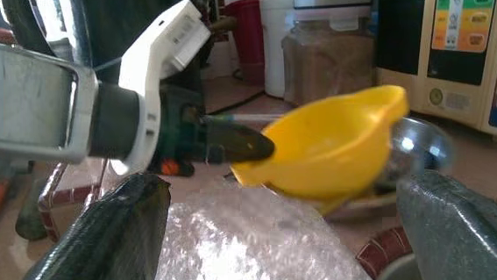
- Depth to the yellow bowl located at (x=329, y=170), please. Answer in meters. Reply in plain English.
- In this image, the depth of the yellow bowl located at (x=329, y=170) is roughly 0.237 m.
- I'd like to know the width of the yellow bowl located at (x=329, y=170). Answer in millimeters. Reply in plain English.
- The yellow bowl located at (x=329, y=170) measures 114 mm across.
